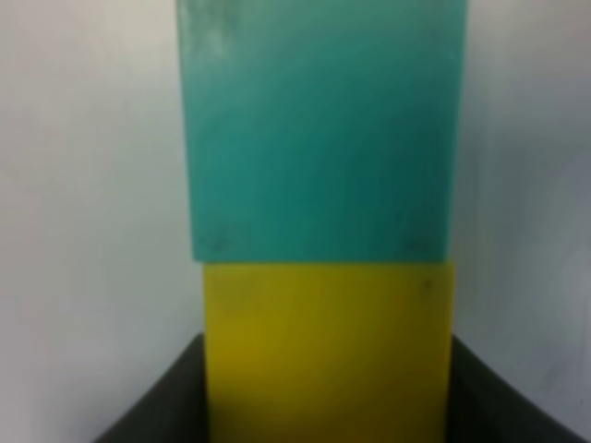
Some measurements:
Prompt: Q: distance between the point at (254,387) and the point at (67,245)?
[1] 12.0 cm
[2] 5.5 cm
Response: 2

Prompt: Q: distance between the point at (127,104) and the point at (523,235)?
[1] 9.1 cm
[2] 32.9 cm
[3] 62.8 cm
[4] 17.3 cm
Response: 1

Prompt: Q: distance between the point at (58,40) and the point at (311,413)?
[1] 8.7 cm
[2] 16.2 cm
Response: 1

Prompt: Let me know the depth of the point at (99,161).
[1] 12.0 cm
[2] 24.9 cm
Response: 1

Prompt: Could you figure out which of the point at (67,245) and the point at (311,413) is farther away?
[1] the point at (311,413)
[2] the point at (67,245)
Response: 2

